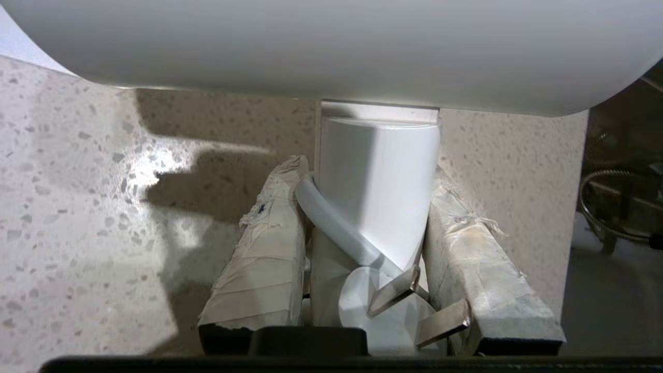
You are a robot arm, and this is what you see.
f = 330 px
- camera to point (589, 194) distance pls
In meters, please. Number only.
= 0.722
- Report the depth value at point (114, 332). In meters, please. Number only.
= 0.159
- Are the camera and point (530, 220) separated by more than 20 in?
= No
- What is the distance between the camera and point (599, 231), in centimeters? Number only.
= 69.0
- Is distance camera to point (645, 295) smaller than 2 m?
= Yes
